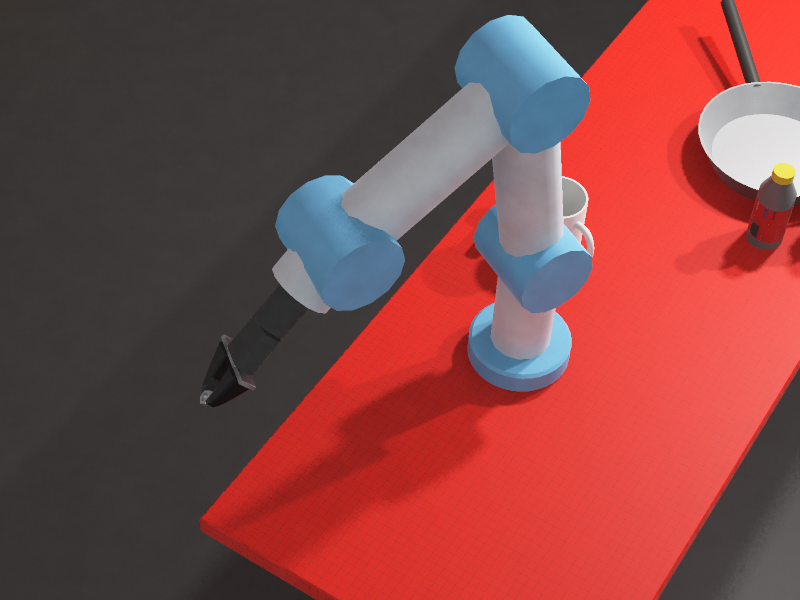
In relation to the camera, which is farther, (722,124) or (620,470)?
(722,124)

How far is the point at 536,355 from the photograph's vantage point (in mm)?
2049

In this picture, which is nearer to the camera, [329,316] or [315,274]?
[315,274]

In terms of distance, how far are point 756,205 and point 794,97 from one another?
0.284 m

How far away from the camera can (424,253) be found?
3.159m

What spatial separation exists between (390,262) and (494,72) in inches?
9.17

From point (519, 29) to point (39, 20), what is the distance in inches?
83.94

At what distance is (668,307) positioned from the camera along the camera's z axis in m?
2.158

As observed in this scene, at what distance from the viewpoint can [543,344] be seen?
2039 millimetres

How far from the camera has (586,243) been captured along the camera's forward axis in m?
2.230

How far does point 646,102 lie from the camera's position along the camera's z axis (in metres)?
2.423

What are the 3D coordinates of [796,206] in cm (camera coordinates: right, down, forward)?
(57.0, -13.4, 229.1)

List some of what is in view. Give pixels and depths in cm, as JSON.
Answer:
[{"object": "bottle", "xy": [772, 208], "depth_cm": 217.2}]

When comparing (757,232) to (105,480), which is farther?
(105,480)

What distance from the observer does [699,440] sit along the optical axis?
2016mm

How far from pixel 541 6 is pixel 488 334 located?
1.764m

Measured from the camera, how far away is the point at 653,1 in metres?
2.581

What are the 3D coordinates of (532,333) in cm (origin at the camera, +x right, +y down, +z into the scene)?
(16.7, 4.2, 200.8)
